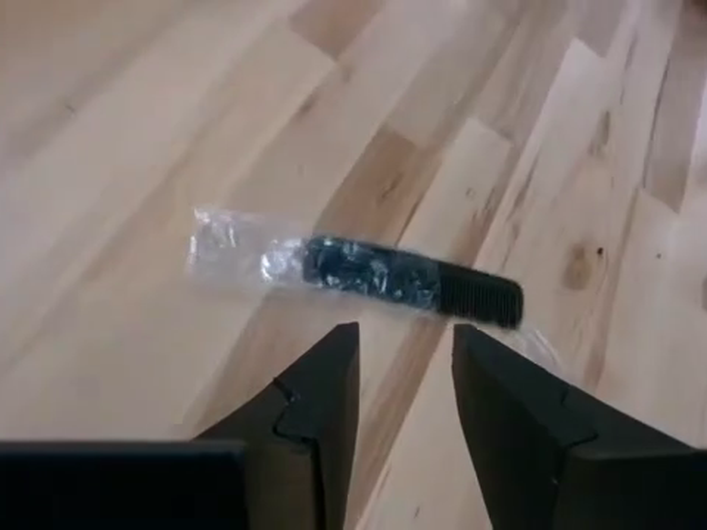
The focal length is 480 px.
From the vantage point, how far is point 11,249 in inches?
7.92

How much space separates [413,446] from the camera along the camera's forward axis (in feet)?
0.743

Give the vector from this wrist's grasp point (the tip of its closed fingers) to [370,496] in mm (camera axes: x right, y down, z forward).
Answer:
(-5, 84, 103)

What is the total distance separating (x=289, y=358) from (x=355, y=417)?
0.424 ft

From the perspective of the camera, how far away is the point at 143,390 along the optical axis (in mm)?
199

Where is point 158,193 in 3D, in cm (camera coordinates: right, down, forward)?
(-9.3, -3.4, 23.0)

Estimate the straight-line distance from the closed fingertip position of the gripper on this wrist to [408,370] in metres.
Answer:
0.135

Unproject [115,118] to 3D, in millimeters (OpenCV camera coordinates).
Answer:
(-117, -72, 236)

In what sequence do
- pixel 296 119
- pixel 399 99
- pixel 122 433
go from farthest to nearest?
pixel 399 99
pixel 296 119
pixel 122 433

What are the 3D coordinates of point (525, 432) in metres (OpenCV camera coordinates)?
(0.025, 0.024, 0.067)

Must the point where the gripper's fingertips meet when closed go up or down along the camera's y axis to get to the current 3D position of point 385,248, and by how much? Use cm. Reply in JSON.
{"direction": "up", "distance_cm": 2.9}

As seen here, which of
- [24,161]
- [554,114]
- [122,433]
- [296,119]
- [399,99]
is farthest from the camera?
[554,114]

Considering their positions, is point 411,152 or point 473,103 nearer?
point 411,152

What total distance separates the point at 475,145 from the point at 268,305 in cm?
17.3

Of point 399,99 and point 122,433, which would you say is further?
point 399,99

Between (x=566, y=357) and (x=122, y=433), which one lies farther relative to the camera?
(x=566, y=357)

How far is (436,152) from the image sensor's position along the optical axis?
0.295 meters

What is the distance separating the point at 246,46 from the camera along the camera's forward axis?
276mm

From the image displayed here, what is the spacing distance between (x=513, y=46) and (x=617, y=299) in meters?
0.201

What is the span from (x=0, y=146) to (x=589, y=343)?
0.323 metres

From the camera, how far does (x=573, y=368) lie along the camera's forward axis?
0.890ft

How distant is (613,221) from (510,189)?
84mm

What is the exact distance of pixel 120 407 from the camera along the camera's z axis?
0.637 feet

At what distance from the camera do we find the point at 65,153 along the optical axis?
222 millimetres

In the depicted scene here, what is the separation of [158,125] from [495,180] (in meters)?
0.199

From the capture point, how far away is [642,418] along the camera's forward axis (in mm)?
275

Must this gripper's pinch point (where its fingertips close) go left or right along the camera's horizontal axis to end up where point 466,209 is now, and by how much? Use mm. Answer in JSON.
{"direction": "right", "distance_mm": 56}
